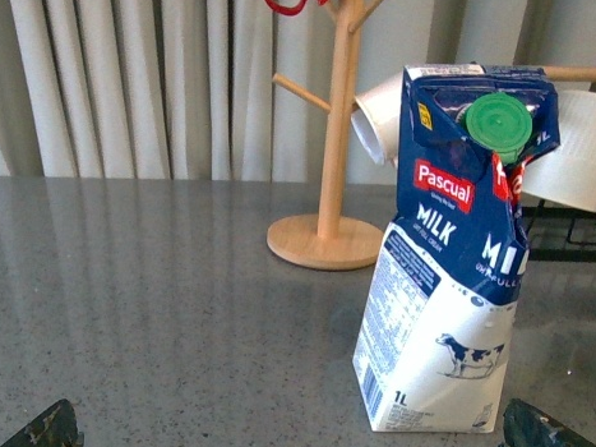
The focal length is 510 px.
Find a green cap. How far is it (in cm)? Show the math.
Position in the image: (498, 119)
Edge pixels: (474, 101), (525, 143)
Apparent span = √((525 - 474)² + (143 - 101)²) = 66 px
Actual span ≈ 3.0 cm
Distance from the camera = focal length · actual span / apparent span = 510 · 3.0 / 66 = 23.2 cm
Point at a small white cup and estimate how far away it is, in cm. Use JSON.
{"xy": [574, 176], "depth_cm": 46.8}
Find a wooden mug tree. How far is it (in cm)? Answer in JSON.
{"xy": [326, 240], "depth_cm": 53.8}
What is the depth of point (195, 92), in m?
0.695
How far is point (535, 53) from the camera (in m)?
0.673
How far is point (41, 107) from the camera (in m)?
0.713
